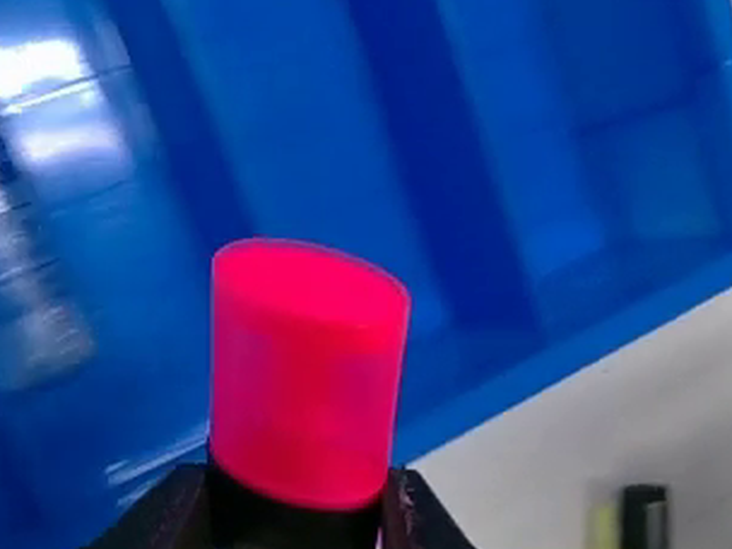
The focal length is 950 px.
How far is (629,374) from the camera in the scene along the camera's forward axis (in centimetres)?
40.8

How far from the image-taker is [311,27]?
33.9 cm

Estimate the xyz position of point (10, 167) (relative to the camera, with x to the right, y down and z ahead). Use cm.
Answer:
(-10.2, -3.1, 27.3)

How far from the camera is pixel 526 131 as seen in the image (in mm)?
380

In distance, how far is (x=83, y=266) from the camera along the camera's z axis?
301 mm

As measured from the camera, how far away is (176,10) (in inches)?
10.54

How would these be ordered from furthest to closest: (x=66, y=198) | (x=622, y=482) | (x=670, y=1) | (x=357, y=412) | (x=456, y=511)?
(x=622, y=482) > (x=456, y=511) > (x=670, y=1) > (x=66, y=198) > (x=357, y=412)

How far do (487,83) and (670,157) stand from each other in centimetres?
7.4

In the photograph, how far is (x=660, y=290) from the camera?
31.0cm

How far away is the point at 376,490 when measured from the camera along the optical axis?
5.18 inches

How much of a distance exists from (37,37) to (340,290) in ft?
0.709

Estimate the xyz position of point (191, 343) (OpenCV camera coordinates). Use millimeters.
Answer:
(-59, 23, 316)

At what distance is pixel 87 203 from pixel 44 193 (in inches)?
0.53

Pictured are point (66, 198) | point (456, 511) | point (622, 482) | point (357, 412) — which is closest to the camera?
point (357, 412)

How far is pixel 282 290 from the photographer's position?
117 mm

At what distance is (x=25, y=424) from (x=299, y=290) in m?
0.203

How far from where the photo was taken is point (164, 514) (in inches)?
4.54

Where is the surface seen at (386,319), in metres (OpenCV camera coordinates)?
(0.002, 0.006, 0.117)

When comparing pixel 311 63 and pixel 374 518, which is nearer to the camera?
pixel 374 518

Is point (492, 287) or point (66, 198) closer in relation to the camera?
point (66, 198)

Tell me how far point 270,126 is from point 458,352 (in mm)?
100

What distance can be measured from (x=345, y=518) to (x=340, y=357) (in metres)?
0.027
